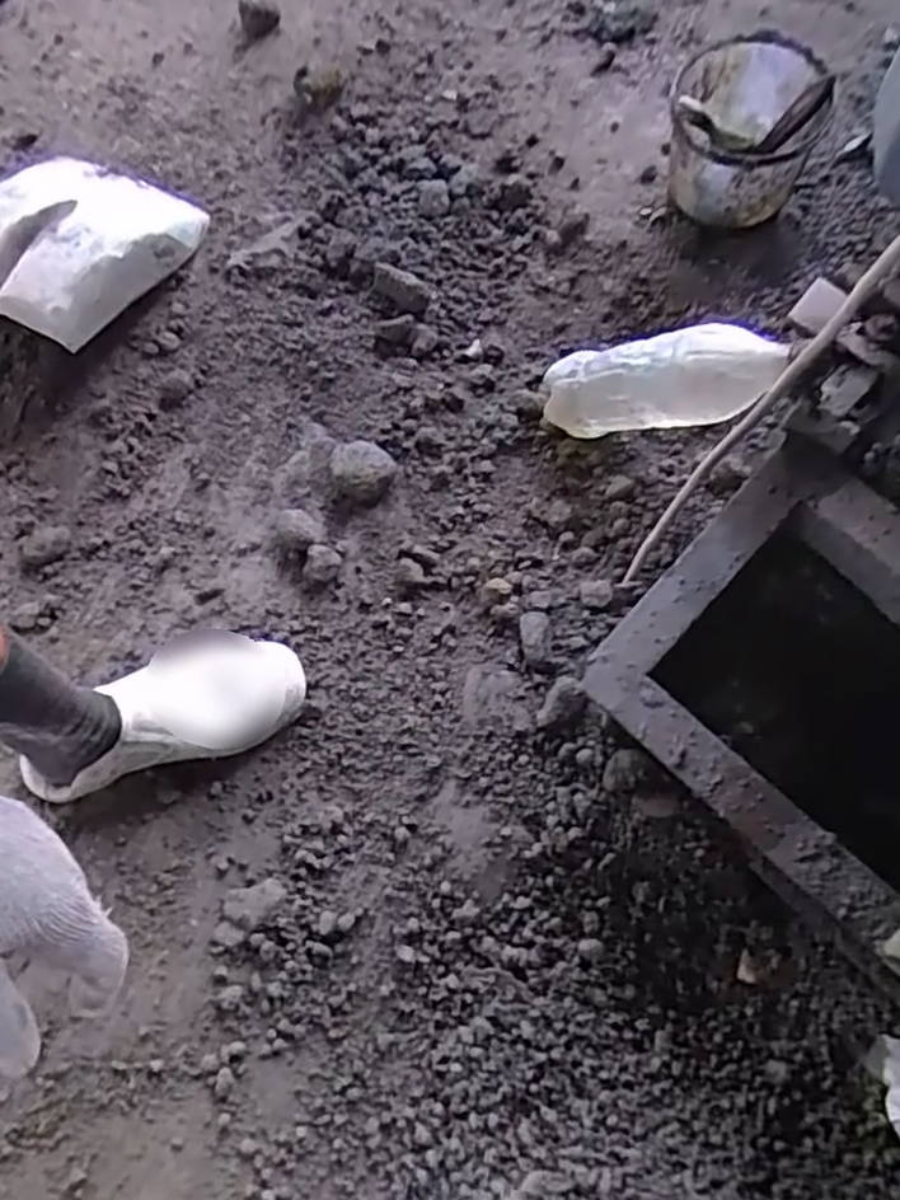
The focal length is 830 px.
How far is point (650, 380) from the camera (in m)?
0.703
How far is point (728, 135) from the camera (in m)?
0.752
